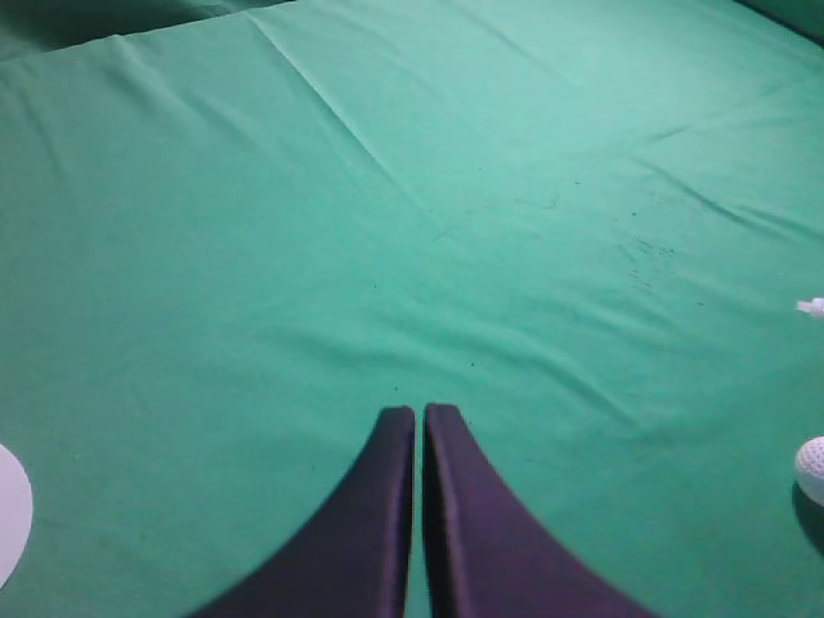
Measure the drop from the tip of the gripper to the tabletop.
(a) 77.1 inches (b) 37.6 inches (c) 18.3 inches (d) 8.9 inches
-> d
